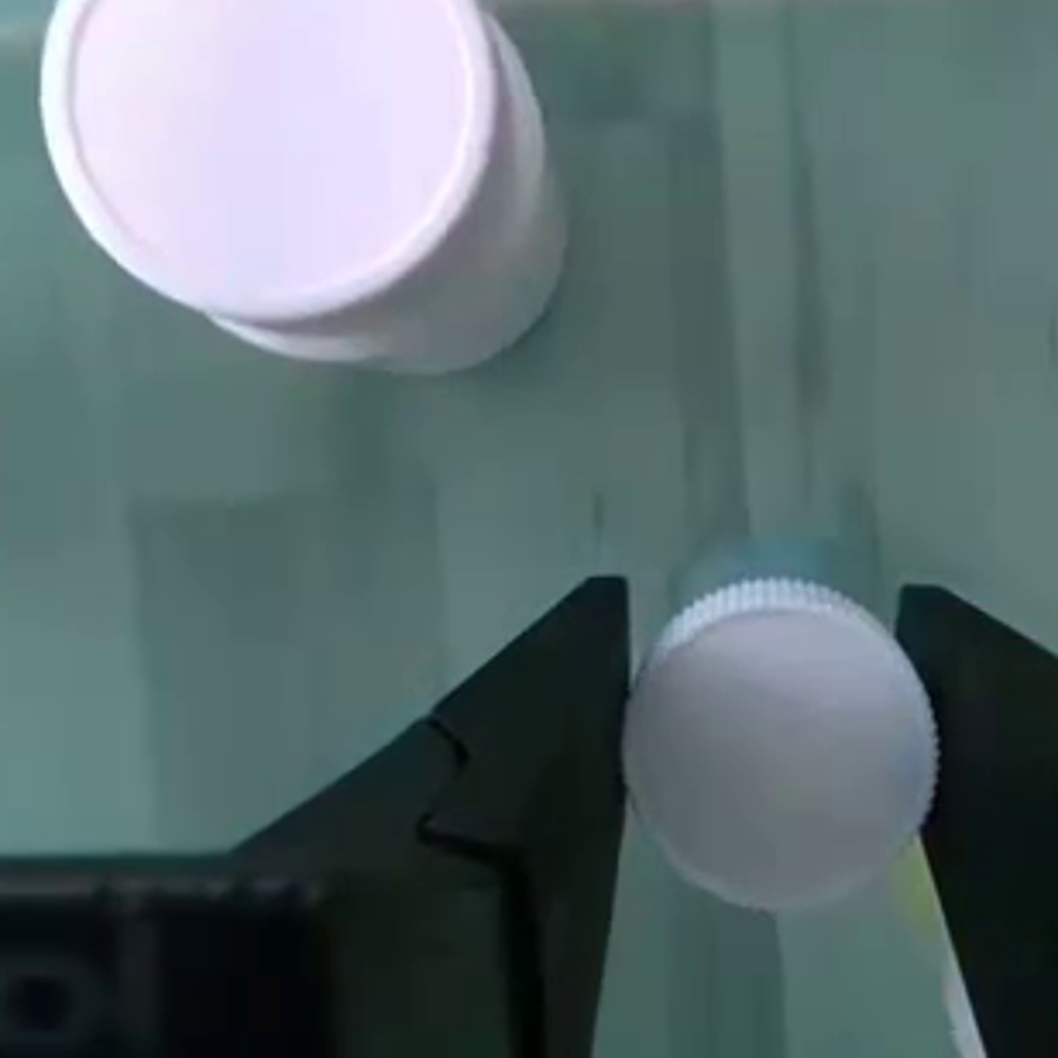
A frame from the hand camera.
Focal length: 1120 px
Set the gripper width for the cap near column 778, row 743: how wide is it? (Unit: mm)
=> Roughly 24 mm.
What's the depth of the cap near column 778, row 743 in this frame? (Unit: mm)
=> Roughly 88 mm.
